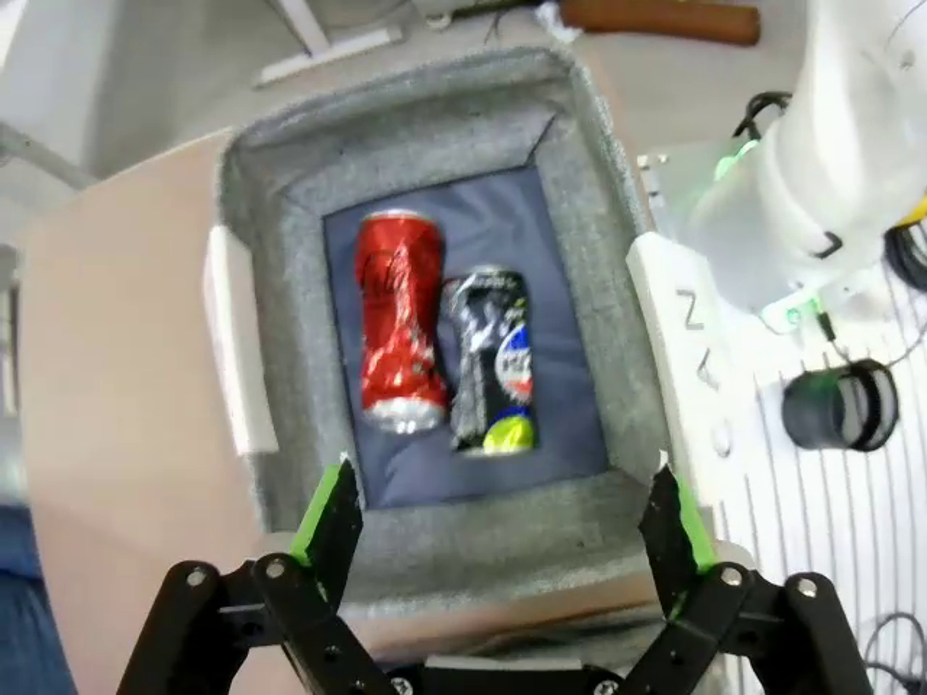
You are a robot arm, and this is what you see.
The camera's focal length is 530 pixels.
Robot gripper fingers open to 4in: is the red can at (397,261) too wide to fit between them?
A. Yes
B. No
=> B
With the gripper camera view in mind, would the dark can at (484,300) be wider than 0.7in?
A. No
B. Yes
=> B
